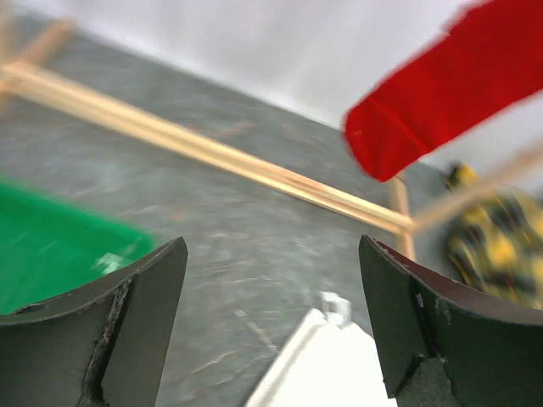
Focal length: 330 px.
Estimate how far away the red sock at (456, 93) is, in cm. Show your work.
Real size ≈ 7.2 cm
Edges: (430, 48), (475, 124)
Size in the image = √((475 - 430)² + (124 - 48)²) = 88 px
Depth = focal length × real size / size in the image = 330 × 7.2 / 88 = 27.0 cm
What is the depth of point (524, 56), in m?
0.230
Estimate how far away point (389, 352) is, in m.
0.111
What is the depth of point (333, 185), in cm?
56.6
